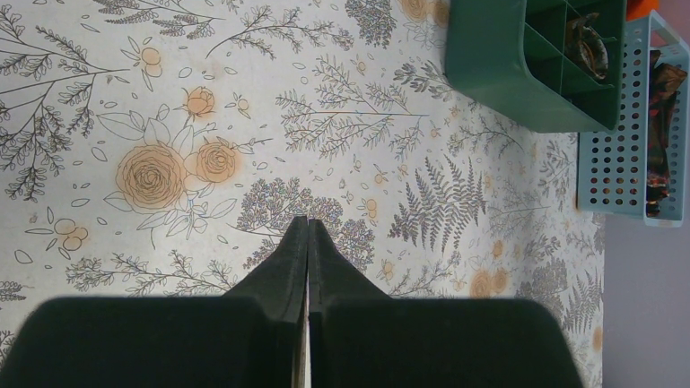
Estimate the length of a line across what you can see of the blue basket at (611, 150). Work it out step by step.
Physical span ≈ 27.2 cm
Edge pixels: (630, 215), (639, 19)
Apparent span = sqrt((639 - 630)^2 + (215 - 19)^2) = 196 px
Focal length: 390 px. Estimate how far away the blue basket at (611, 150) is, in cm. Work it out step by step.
Depth = focal length * physical span / apparent span = 390 * 27.2 / 196 = 54.1 cm
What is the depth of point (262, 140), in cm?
27.1
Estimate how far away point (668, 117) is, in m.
0.619
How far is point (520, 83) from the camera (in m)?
0.337
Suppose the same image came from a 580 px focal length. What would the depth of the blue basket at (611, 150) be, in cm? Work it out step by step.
Depth = focal length * physical span / apparent span = 580 * 27.2 / 196 = 80.5 cm
